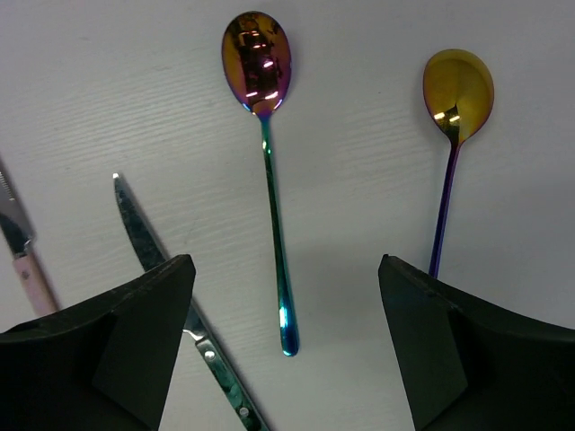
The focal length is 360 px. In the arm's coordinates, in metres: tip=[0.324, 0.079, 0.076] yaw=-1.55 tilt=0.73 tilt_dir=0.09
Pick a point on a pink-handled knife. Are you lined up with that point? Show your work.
Pink-handled knife: at (16, 228)
Spot straight below the gripper: (293, 232)
Gap right in the picture ≈ -0.184 m
Gap up in the picture ≈ 0.003 m
Picture right, in the arm's axes = (cos(yaw), sin(yaw)) = (cos(-1.55), sin(-1.55)) = (0.021, -1.000)
Picture up, in the arm's axes = (-sin(yaw), cos(yaw)) = (1.000, 0.021)
Move = gap right * picture right + gap up * picture up = -0.184 * (0.021, -1.000) + 0.003 * (1.000, 0.021) = (-0.001, 0.184) m
Target = tip + move = (0.324, 0.079) + (-0.001, 0.184) = (0.323, 0.263) m
Length of the move = sqrt((-0.001)^2 + 0.184^2) = 0.184 m
Lined up (within 0.02 m)? 0.184 >= 0.02, so no
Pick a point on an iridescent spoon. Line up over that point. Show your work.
Iridescent spoon: at (256, 56)
Spot straight below the gripper: (293, 232)
Gap right in the picture ≈ -0.018 m
Gap up in the picture ≈ 0.099 m
Picture right, in the arm's axes = (cos(yaw), sin(yaw)) = (cos(-1.55), sin(-1.55)) = (0.021, -1.000)
Picture up, in the arm's axes = (-sin(yaw), cos(yaw)) = (1.000, 0.021)
Move = gap right * picture right + gap up * picture up = -0.018 * (0.021, -1.000) + 0.099 * (1.000, 0.021) = (0.099, 0.020) m
Target = tip + move = (0.324, 0.079) + (0.099, 0.020) = (0.423, 0.099) m
Length of the move = sqrt(0.099^2 + 0.020^2) = 0.101 m
Already lined up (within 0.02 m)? 0.101 >= 0.02, so no
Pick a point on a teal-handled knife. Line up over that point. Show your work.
Teal-handled knife: at (148, 250)
Spot straight below the gripper: (293, 232)
Gap right in the picture ≈ -0.094 m
Gap up in the picture ≈ -0.012 m
Picture right, in the arm's axes = (cos(yaw), sin(yaw)) = (cos(-1.55), sin(-1.55)) = (0.021, -1.000)
Picture up, in the arm's axes = (-sin(yaw), cos(yaw)) = (1.000, 0.021)
Move = gap right * picture right + gap up * picture up = -0.094 * (0.021, -1.000) + (-0.012) * (1.000, 0.021) = (-0.014, 0.094) m
Target = tip + move = (0.324, 0.079) + (-0.014, 0.094) = (0.310, 0.173) m
Length of the move = sqrt((-0.014)^2 + 0.094^2) = 0.095 m
Already lined up (within 0.02 m)? 0.095 >= 0.02, so no
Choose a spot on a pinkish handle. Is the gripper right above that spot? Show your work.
Pinkish handle: at (32, 278)
Spot straight below the gripper: (293, 232)
Gap right in the picture ≈ -0.175 m
Gap up in the picture ≈ -0.031 m
Picture right, in the arm's axes = (cos(yaw), sin(yaw)) = (cos(-1.55), sin(-1.55)) = (0.021, -1.000)
Picture up, in the arm's axes = (-sin(yaw), cos(yaw)) = (1.000, 0.021)
Move = gap right * picture right + gap up * picture up = -0.175 * (0.021, -1.000) + (-0.031) * (1.000, 0.021) = (-0.035, 0.174) m
Target = tip + move = (0.324, 0.079) + (-0.035, 0.174) = (0.289, 0.253) m
Length of the move = sqrt((-0.035)^2 + 0.174^2) = 0.177 m
Lined up (within 0.02 m)? 0.177 >= 0.02, so no
